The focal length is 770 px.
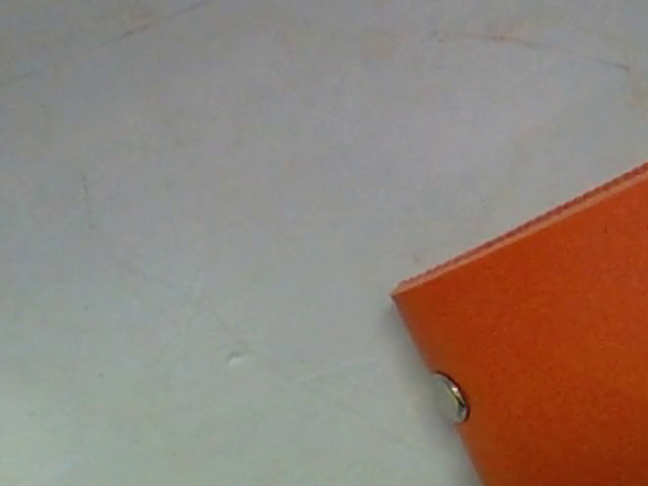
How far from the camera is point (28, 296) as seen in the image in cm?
9.9

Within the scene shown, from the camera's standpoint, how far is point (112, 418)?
0.099 meters

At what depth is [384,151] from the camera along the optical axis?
9.7cm

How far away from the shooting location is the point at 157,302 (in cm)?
9.8

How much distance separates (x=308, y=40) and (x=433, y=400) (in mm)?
48

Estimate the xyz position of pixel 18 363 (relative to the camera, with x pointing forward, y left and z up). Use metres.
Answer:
(0.099, 0.037, -0.015)

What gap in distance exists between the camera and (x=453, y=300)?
8.6 cm

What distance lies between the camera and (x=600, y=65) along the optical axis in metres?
0.096

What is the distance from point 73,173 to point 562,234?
0.059 metres

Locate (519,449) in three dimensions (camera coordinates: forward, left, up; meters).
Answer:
(0.085, -0.022, -0.024)

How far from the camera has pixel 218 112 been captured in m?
0.098

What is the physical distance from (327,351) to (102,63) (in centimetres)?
4.5

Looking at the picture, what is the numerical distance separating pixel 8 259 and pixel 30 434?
0.022m

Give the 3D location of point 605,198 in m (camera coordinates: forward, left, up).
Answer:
(0.081, -0.031, 0.005)

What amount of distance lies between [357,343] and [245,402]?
0.052 ft

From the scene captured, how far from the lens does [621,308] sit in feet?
0.268

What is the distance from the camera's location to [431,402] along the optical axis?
0.097 m

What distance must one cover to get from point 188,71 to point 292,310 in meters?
0.032
